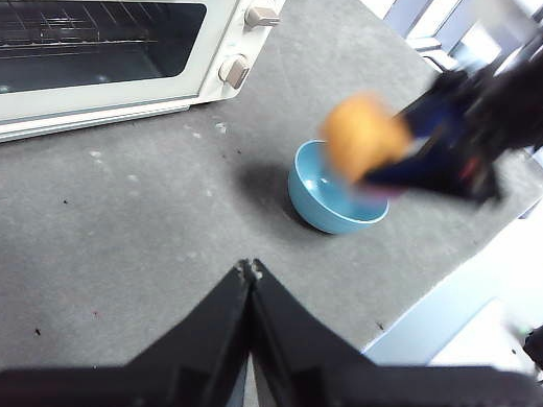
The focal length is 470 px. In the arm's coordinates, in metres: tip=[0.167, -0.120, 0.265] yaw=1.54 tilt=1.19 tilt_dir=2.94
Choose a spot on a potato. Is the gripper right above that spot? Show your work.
Potato: at (361, 136)
Going straight down, the gripper lands: below the image
Offset right in the image ≈ 0.119 m
Offset up in the image ≈ 0.203 m
Image right, in the arm's axes = (cos(yaw), sin(yaw)) = (cos(1.54), sin(1.54)) = (0.031, 1.000)
Image up, in the arm's axes = (-sin(yaw), cos(yaw)) = (-1.000, 0.031)
Move = offset right · image right + offset up · image up = 0.119 · (0.031, 1.000) + 0.203 · (-1.000, 0.031) = (-0.199, 0.125) m
New position = tip + move = (0.167, -0.120) + (-0.199, 0.125) = (-0.032, 0.005) m
Length of the move = √((-0.199)² + 0.125²) = 0.235 m
Lined up (within 0.02 m)? 0.235 ≥ 0.02, so no
